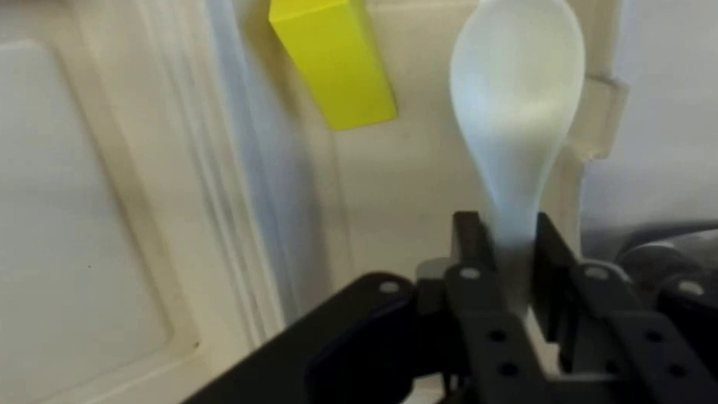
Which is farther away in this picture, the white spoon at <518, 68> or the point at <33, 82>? The point at <33, 82>
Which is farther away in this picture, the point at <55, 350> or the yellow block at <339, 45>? The point at <55, 350>
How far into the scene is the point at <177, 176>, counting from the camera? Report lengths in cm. 24.3cm
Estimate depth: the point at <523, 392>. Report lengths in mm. 81mm
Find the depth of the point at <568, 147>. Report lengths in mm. 207mm
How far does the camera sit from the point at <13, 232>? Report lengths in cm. 24.4cm
